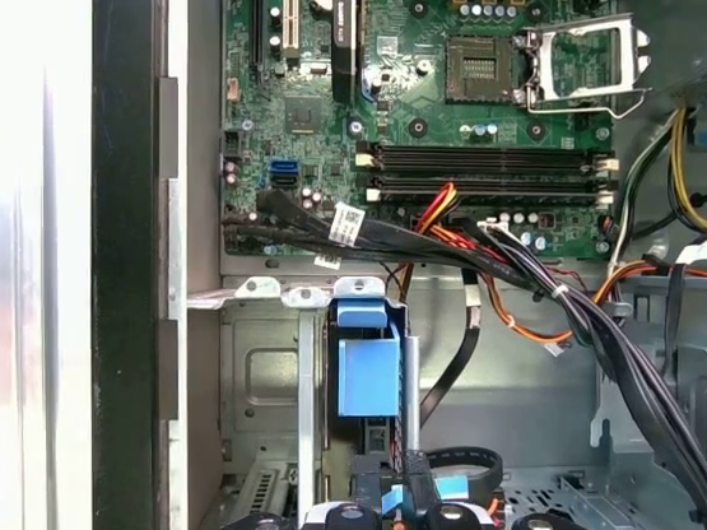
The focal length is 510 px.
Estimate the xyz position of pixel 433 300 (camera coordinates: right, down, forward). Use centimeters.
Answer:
(5.2, 2.3, 33.0)

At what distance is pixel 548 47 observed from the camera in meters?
0.31

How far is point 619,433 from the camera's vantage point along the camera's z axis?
27.2cm

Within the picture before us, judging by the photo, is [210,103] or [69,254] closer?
[210,103]

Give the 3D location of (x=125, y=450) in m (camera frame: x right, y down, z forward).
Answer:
(-0.069, 0.056, 0.152)

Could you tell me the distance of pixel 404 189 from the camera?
0.30 metres

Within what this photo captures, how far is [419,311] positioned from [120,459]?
213 millimetres

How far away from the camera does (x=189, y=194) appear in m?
0.25

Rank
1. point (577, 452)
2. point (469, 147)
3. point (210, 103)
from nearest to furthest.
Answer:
point (210, 103) < point (469, 147) < point (577, 452)

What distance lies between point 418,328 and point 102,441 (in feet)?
0.70

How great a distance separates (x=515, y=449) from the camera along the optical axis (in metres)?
0.33

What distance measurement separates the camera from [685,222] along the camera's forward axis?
29.6cm

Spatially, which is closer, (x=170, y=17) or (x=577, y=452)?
(x=170, y=17)

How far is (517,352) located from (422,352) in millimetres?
64

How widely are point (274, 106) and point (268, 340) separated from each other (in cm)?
14.6

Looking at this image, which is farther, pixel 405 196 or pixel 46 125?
pixel 46 125

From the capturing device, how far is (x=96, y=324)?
0.497ft

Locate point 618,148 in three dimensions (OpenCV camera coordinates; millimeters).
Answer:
(174, -76, 329)

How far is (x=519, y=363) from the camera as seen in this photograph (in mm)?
333

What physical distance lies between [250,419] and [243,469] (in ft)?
0.10

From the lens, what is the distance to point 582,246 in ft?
1.05

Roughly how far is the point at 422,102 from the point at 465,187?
6.1 centimetres

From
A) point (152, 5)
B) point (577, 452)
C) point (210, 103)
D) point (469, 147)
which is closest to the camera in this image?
point (152, 5)
